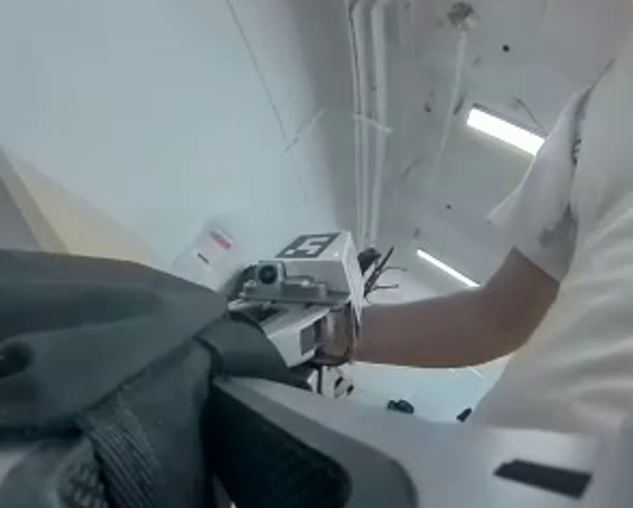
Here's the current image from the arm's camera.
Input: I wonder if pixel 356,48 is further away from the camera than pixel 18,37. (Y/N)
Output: Y
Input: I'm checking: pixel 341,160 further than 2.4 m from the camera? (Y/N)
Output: Y
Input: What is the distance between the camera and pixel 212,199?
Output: The depth at pixel 212,199 is 2.30 m.
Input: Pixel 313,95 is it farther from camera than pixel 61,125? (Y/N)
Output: Y
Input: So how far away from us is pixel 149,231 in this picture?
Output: In camera coordinates, pixel 149,231 has a depth of 1.90 m.
